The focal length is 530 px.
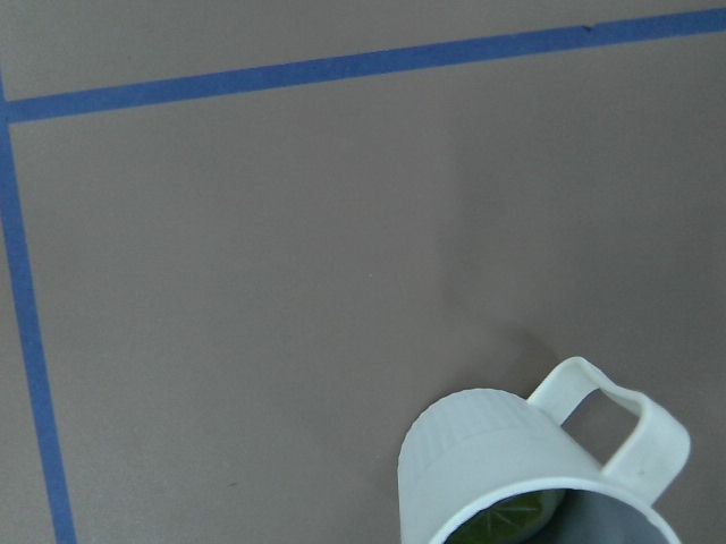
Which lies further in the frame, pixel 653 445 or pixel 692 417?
pixel 692 417

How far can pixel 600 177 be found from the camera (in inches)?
9.13

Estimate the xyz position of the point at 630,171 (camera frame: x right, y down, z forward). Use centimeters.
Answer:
(11.7, -4.5, 23.1)

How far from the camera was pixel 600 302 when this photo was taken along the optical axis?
23.6cm

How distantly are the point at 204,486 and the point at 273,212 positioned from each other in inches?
5.21

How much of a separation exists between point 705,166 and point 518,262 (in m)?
0.091

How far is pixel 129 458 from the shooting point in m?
0.247

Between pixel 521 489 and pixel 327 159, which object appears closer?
pixel 521 489

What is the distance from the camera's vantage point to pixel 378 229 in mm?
235

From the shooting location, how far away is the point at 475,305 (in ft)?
0.779

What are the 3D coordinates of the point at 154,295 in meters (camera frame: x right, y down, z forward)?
(-0.095, 0.009, 0.240)

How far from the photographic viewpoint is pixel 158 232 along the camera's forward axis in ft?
0.779

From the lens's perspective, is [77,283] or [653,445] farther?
[77,283]

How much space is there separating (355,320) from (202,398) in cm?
8.0

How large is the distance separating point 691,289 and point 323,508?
0.638 feet

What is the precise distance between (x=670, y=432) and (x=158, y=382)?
0.210m

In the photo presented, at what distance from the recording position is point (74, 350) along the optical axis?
24.3 centimetres

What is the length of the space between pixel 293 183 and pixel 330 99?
0.040m

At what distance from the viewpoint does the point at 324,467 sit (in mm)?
245

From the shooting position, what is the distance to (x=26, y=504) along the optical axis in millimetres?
249

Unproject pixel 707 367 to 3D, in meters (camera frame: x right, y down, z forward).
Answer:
(0.155, 0.042, 0.237)
